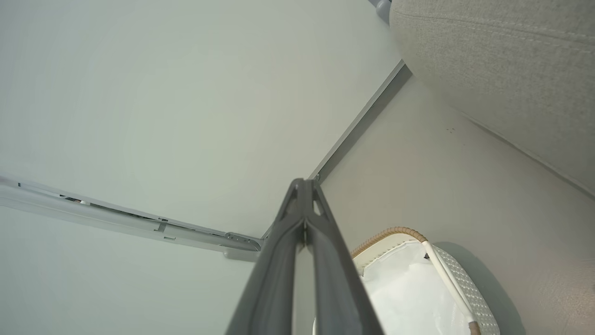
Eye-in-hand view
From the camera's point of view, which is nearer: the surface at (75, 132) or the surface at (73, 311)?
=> the surface at (73, 311)
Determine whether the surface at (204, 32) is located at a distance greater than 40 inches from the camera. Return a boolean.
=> false
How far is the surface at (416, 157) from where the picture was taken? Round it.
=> 23 inches
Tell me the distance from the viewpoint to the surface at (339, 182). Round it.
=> 33 inches
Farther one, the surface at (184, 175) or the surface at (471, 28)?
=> the surface at (184, 175)
